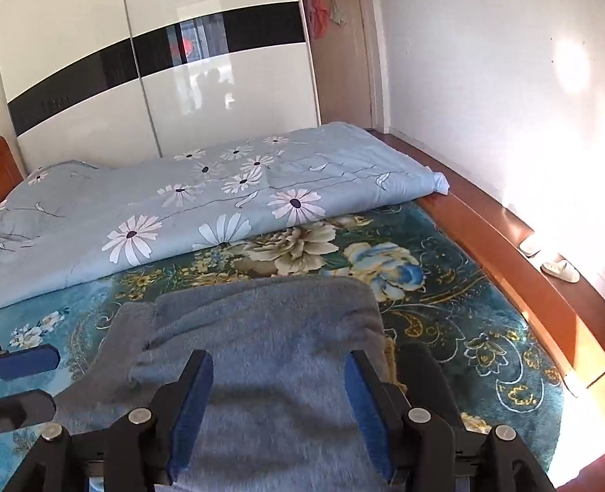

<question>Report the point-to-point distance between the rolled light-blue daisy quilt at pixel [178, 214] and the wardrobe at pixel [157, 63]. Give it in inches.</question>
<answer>A string stretched from the rolled light-blue daisy quilt at pixel [178, 214] to the wardrobe at pixel [157, 63] would measure 53.0 in.</answer>
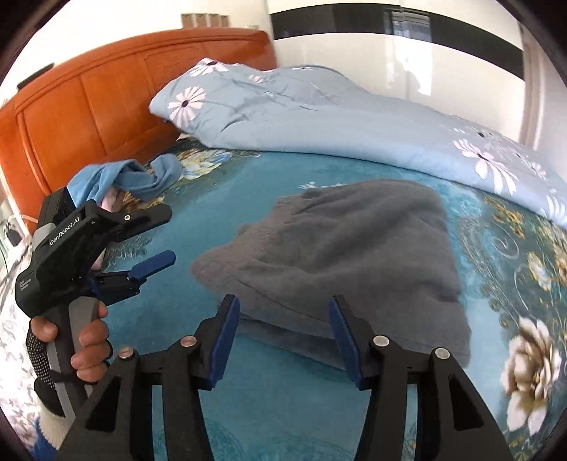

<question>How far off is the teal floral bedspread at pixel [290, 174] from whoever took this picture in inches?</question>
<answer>The teal floral bedspread at pixel [290, 174] appears at a camera distance of 17.9 in.</answer>
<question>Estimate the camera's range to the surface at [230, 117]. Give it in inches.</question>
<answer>Relative to the camera, the surface at [230, 117] sits at a depth of 24.5 in.</answer>
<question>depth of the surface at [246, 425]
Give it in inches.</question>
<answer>The distance between the lens and the surface at [246, 425] is 5.5 in.</answer>
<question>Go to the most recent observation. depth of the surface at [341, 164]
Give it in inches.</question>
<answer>Measured from the camera, the surface at [341, 164] is 18.2 in away.</answer>
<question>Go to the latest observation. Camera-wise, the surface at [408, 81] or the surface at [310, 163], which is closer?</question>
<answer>Depth-wise, of the surface at [408, 81] and the surface at [310, 163], the nearer is the surface at [310, 163].</answer>
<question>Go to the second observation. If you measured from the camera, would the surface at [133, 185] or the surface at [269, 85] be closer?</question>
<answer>Between the surface at [133, 185] and the surface at [269, 85], the one that comes first in depth is the surface at [133, 185].</answer>
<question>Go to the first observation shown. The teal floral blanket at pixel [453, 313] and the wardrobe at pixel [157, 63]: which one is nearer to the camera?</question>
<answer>The teal floral blanket at pixel [453, 313] and the wardrobe at pixel [157, 63] differ in depth, and the closer of them is the teal floral blanket.</answer>
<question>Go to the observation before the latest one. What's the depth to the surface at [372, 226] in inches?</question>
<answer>The estimated depth of the surface at [372, 226] from the camera is 29.5 in.</answer>
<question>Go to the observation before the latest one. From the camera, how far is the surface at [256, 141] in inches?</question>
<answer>The distance between the camera and the surface at [256, 141] comes out to 60.2 in.</answer>
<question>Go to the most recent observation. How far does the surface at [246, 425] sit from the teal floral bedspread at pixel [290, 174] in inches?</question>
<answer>The distance from the teal floral bedspread at pixel [290, 174] to the surface at [246, 425] is 17.5 in.</answer>
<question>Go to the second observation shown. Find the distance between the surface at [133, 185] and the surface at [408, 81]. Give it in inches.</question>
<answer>The real-world distance between the surface at [133, 185] and the surface at [408, 81] is approximately 69.5 in.</answer>
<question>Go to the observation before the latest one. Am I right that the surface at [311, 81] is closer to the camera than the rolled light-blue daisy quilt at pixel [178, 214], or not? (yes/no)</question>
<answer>no</answer>
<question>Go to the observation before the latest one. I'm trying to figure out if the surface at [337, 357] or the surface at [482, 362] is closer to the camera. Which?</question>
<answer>Of the surface at [337, 357] and the surface at [482, 362], the camera is closer to the surface at [337, 357].</answer>
